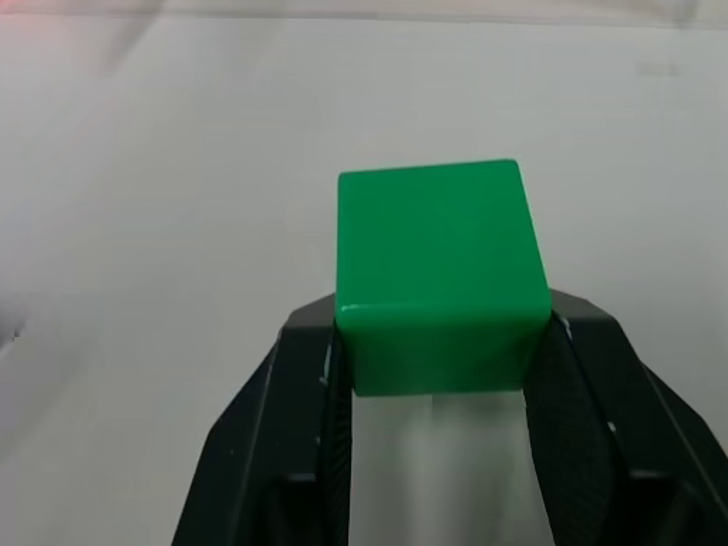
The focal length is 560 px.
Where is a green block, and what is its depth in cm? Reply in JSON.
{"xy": [442, 290], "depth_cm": 7.7}
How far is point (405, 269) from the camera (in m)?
0.080
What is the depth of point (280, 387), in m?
0.066
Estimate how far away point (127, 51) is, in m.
0.215
